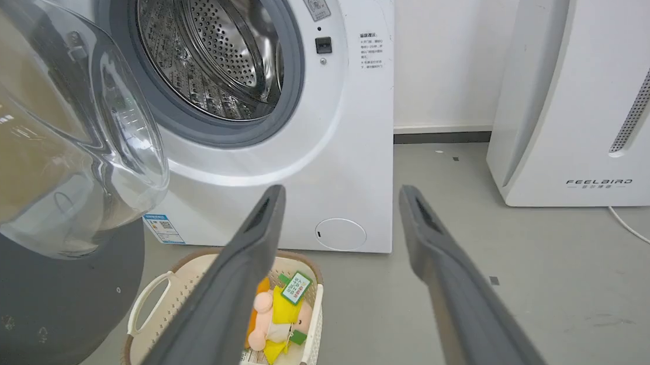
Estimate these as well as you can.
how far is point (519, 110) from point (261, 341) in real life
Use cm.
71.2 centimetres

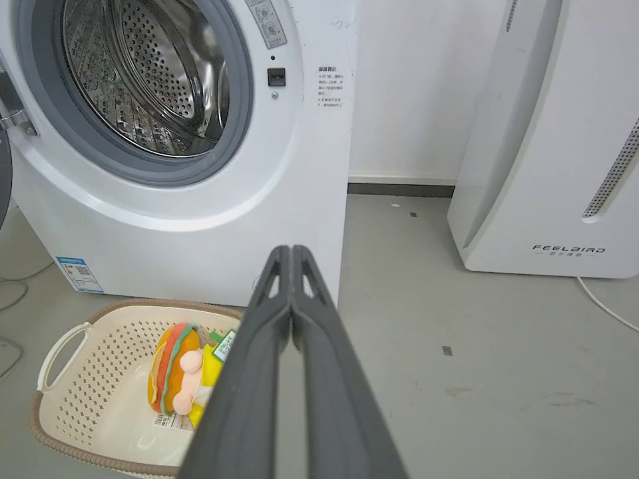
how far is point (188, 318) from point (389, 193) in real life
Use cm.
73.5 centimetres

